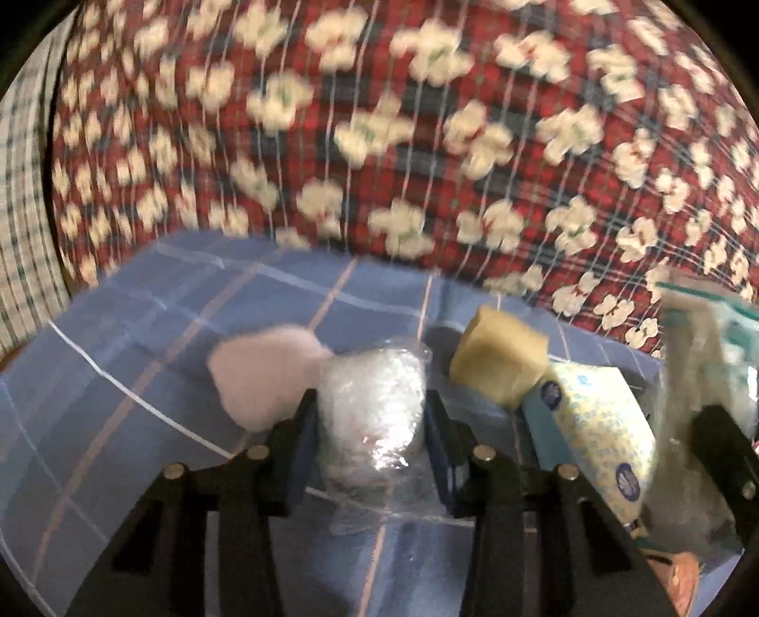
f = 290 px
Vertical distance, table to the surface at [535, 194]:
14.1 cm
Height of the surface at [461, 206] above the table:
9.9 cm
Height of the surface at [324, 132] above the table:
14.9 cm
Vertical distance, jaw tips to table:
5.1 cm
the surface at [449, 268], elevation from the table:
2.0 cm
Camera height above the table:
15.9 cm
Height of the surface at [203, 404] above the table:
0.0 cm
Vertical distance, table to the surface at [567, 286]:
4.7 cm
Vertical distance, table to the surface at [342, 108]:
17.8 cm
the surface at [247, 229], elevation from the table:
0.0 cm
